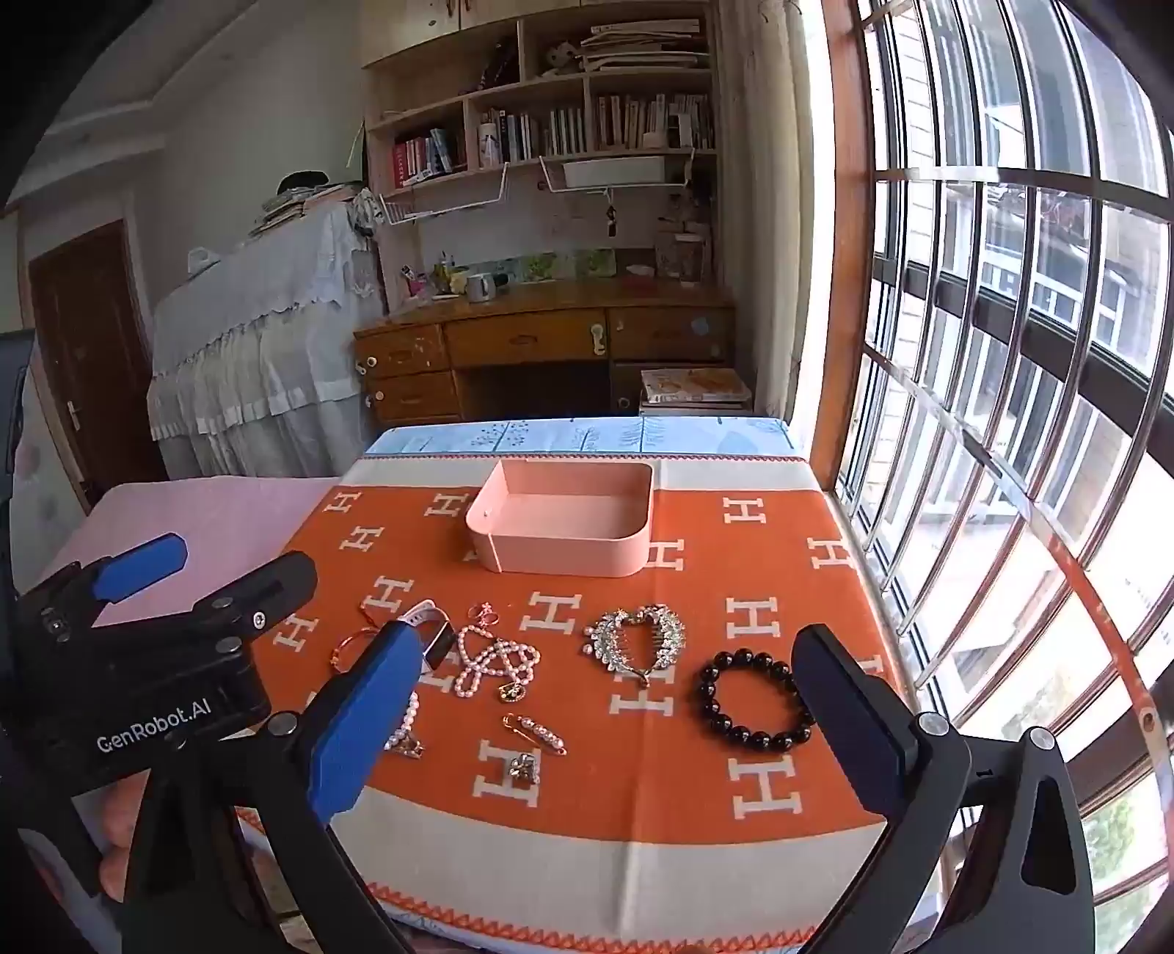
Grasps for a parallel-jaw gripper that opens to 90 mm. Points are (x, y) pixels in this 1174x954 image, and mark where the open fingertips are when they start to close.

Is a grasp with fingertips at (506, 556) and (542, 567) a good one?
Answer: No

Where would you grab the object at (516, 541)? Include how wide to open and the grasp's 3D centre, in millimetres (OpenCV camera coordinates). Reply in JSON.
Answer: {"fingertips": [[456, 534], [504, 527]], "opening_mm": 51, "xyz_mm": [-128, 27, 448]}

